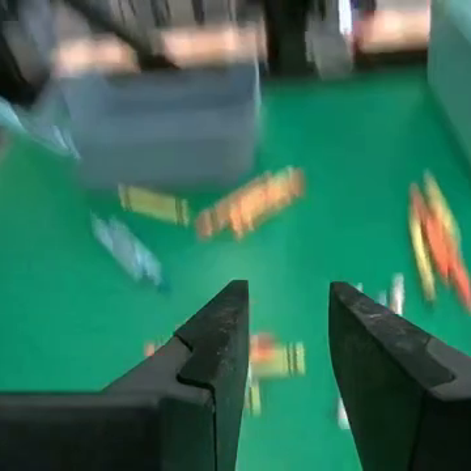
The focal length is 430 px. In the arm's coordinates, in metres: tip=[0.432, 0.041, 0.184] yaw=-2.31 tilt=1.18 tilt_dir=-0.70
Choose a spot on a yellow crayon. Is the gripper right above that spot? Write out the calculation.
Yellow crayon: at (437, 203)
Going straight down, the gripper lands: below the picture
Error right in the picture ≈ 0.135 m
Error up in the picture ≈ 0.227 m
Picture right, in the arm's axes = (cos(yaw), sin(yaw)) = (cos(-2.31), sin(-2.31)) = (-0.674, -0.739)
Picture up, in the arm's axes = (-sin(yaw), cos(yaw)) = (0.739, -0.674)
Move = error right · picture right + error up · picture up = 0.135 · (-0.674, -0.739) + 0.227 · (0.739, -0.674) = (0.077, -0.253) m
Target = tip + move = (0.432, 0.041) + (0.077, -0.253) = (0.509, -0.212) m
Distance to move = √(0.077² + (-0.253)²) = 0.264 m
Lined up (within 0.02 m)? 0.264 ≥ 0.02, so no
